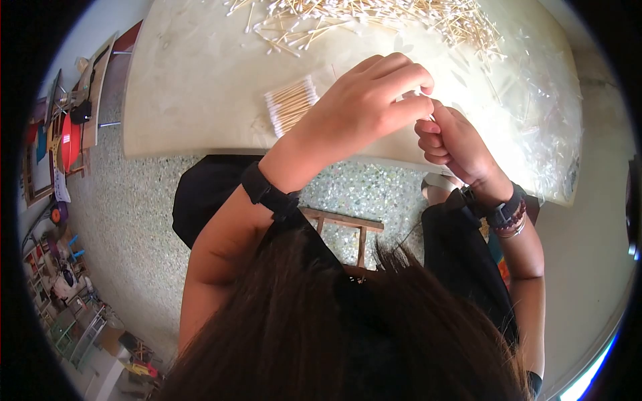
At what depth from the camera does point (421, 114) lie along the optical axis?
131mm

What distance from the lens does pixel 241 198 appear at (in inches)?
7.49

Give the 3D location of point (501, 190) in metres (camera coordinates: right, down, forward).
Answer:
(0.184, -0.019, 0.162)

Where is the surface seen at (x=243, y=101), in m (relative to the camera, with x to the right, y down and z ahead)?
(-0.130, -0.163, 0.264)

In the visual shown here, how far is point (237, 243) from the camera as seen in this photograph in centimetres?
19.1

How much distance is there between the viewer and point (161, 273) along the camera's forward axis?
97.5 cm

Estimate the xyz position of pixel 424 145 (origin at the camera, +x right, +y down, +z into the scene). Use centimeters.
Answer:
(10.8, -7.1, 20.8)

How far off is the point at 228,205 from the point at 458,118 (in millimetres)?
255

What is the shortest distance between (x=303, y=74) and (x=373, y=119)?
0.188 meters

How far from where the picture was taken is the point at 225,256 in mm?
192

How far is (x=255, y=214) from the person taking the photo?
0.621 feet

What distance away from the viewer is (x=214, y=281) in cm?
19.4

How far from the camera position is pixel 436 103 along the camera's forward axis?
0.166 meters

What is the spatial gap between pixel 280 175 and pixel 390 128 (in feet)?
0.323

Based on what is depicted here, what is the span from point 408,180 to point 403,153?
0.446 metres

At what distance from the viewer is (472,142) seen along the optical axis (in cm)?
15.7

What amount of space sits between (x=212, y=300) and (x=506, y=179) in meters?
0.360
